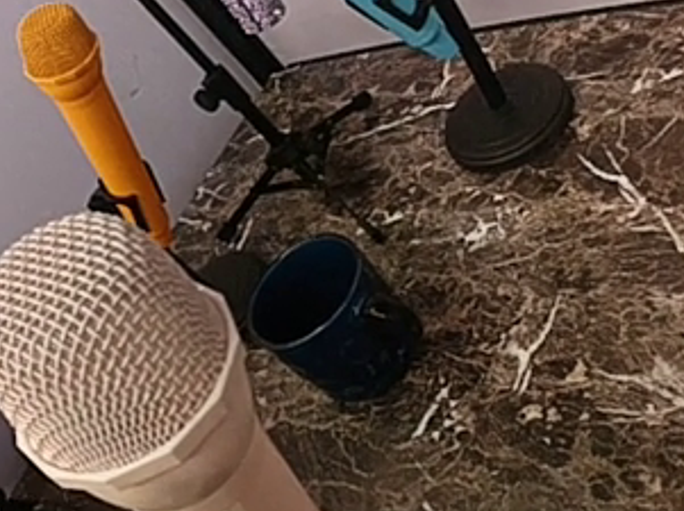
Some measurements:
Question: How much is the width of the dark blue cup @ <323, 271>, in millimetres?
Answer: 79 mm.

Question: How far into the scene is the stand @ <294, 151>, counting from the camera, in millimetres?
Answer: 665 mm.

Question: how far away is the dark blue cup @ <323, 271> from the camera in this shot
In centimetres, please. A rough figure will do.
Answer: 53 cm.

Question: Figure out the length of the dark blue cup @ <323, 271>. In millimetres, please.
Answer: 116 mm.

